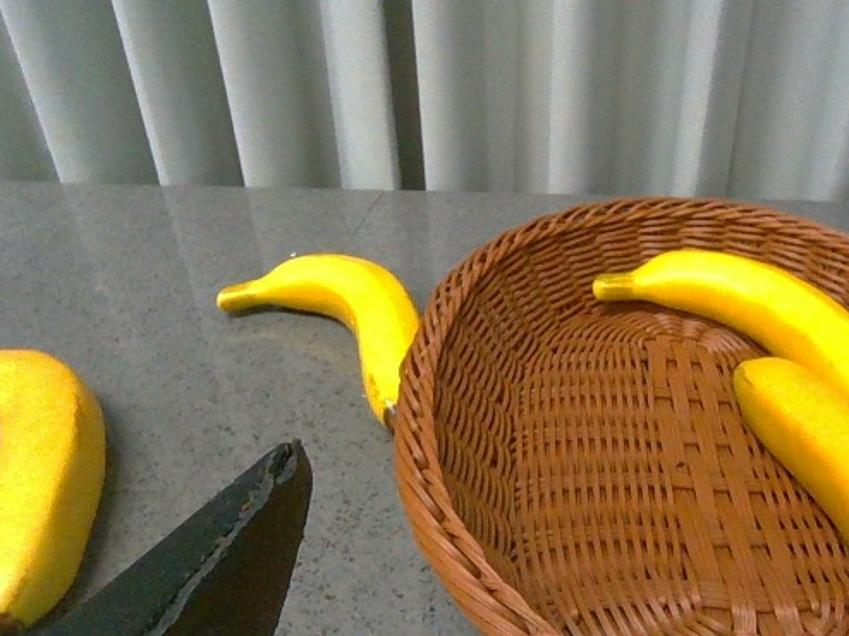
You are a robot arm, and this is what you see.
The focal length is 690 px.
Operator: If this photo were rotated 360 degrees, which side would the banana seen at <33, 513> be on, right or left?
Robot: left
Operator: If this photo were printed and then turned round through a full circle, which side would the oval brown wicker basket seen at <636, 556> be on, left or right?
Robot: right
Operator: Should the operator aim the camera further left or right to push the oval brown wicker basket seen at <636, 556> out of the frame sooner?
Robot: left
